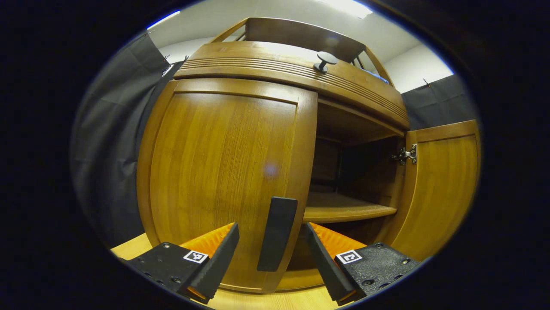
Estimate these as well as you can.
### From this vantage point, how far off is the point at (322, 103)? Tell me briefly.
Looks like 21.2 cm.

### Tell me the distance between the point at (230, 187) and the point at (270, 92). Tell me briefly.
Estimated: 16.9 cm.

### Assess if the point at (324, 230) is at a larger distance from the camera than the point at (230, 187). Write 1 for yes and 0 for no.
0

